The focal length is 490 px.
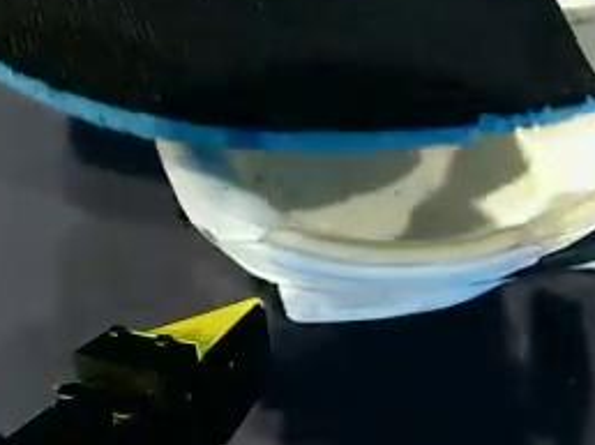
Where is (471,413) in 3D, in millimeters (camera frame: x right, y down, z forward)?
(64, 80, 178)

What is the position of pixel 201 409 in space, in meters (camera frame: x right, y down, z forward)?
(-0.019, 0.033, 0.083)

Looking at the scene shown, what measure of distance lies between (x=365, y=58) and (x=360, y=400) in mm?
154

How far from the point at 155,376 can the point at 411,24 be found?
7.3cm

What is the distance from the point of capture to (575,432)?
0.542ft

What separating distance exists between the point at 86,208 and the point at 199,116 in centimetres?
20.3

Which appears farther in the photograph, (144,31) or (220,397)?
(220,397)

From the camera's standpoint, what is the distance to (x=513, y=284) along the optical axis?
0.601 ft

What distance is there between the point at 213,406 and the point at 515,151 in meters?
0.157

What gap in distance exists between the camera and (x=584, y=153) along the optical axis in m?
0.172

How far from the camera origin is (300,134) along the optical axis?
6.3cm

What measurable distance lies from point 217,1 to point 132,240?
18.1 cm

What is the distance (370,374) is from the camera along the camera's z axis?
0.191 m

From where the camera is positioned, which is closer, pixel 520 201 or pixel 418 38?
pixel 418 38

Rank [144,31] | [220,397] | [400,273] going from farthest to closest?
[400,273], [220,397], [144,31]

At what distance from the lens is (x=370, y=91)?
0.226ft

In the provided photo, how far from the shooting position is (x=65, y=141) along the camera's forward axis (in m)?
0.249

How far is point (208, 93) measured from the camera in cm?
6.1

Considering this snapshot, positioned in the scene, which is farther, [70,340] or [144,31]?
[70,340]

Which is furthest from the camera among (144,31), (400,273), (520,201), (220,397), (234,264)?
(234,264)

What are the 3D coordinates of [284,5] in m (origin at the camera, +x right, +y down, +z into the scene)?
(-0.003, -0.032, 0.069)

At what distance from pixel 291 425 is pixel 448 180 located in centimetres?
12.2

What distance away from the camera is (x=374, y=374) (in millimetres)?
190
